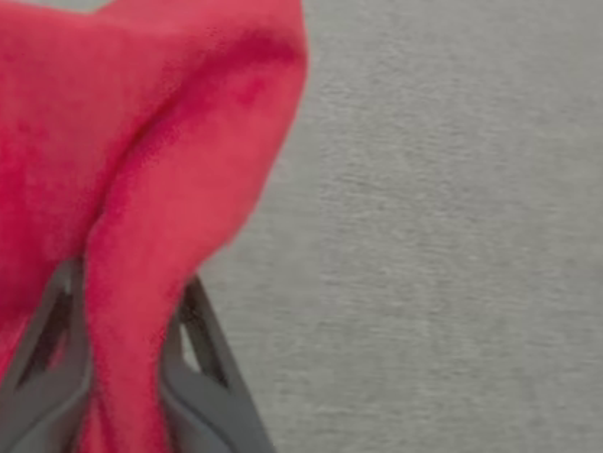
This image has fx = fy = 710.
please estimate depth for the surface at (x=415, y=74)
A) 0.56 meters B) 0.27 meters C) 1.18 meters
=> B
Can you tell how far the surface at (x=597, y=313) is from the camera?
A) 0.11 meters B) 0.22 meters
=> B
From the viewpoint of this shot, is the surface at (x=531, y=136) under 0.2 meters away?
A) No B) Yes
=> A
